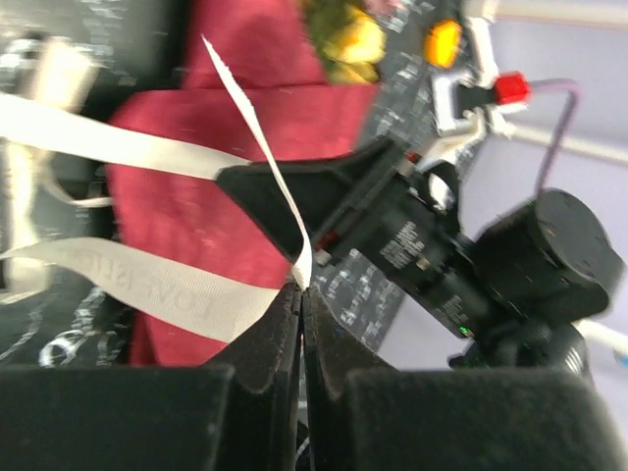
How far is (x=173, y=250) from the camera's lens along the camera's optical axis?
351 millimetres

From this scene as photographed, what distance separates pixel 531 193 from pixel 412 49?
19.67 inches

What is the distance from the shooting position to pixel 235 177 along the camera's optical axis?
0.914 feet

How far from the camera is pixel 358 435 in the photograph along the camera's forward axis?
0.102ft

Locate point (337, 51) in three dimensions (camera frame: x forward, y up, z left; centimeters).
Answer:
(40.0, 17.3, -2.2)

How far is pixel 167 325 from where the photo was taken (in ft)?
1.156

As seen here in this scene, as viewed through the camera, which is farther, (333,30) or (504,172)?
(504,172)

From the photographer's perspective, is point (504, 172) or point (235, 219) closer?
point (235, 219)

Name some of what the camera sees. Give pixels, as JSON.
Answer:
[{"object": "ribbon strand", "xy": [298, 266]}]

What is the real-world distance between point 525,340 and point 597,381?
667mm

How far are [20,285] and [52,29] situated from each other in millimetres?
172

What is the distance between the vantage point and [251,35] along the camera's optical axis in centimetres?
32.4

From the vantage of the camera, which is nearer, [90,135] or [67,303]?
[90,135]

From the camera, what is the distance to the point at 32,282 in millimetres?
300

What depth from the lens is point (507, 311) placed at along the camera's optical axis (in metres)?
0.270

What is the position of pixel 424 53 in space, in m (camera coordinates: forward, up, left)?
(0.630, 0.269, -0.163)

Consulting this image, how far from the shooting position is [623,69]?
67.9 cm

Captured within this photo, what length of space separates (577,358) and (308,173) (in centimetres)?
21.6
